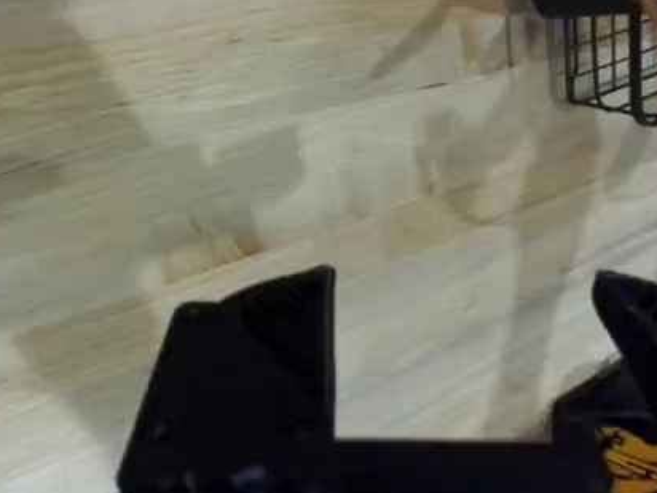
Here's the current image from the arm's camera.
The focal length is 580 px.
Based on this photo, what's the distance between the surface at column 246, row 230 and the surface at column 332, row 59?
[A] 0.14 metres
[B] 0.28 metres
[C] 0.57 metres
A
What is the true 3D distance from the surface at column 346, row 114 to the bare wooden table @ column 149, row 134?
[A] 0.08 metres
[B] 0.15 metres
B
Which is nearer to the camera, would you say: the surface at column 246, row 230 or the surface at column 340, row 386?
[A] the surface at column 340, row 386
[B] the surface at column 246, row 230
B
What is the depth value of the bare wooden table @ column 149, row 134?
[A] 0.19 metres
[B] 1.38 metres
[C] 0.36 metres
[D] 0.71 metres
C
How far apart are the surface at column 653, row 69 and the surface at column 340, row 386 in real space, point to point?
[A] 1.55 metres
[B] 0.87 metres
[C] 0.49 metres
C
